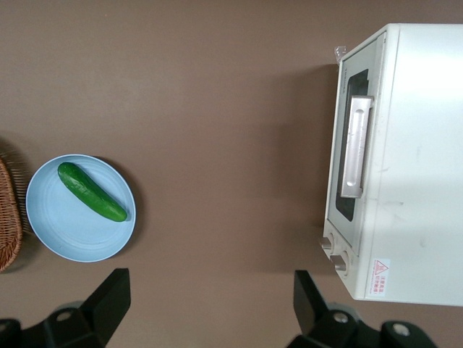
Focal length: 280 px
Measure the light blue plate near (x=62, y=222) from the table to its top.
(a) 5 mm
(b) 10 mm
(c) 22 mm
c
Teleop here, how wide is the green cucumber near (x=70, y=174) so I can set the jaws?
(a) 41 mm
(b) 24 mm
a
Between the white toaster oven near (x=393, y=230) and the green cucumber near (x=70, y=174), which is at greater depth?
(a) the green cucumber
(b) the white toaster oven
a
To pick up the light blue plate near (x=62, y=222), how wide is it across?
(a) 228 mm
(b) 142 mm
a
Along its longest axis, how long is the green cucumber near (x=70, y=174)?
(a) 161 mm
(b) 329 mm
a
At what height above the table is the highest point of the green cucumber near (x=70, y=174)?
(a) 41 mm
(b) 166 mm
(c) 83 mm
a
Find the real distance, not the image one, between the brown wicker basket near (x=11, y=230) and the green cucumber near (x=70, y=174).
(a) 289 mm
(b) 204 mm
b
